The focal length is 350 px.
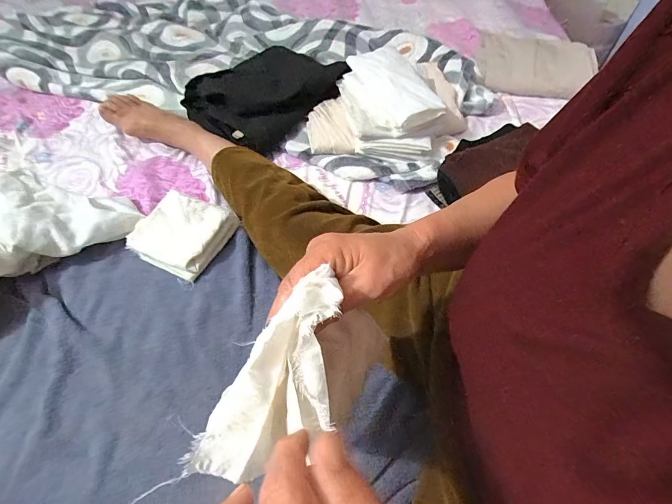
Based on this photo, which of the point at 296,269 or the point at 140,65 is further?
the point at 140,65

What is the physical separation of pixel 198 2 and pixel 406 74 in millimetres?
733

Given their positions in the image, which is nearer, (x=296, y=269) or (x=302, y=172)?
(x=296, y=269)

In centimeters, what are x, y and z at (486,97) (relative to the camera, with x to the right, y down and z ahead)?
(31.7, -32.5, 74.7)

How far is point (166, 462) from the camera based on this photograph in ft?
1.372

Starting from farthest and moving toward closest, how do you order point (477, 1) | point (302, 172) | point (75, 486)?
point (477, 1) > point (302, 172) > point (75, 486)

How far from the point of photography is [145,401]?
46.1cm

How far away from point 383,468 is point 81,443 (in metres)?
0.368

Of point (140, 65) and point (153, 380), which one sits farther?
point (140, 65)

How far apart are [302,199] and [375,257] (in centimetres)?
30.8

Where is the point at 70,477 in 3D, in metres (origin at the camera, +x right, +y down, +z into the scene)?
(-0.307, 0.261, 0.410)

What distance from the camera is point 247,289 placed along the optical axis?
55.9cm

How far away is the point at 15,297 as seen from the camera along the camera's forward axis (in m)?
0.534

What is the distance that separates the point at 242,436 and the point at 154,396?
33.4 centimetres

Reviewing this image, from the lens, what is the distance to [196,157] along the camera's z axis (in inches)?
29.20

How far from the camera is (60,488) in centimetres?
40.3

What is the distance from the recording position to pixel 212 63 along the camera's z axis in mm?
864

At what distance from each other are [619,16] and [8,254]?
6.763 feet

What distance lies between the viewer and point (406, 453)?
16.42 inches

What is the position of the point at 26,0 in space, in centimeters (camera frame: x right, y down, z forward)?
(-105.0, -85.5, 120.2)

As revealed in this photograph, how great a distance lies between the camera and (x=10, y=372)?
1.570ft

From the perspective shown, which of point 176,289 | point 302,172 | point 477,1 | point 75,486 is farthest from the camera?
point 477,1

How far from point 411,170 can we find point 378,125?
0.102 meters
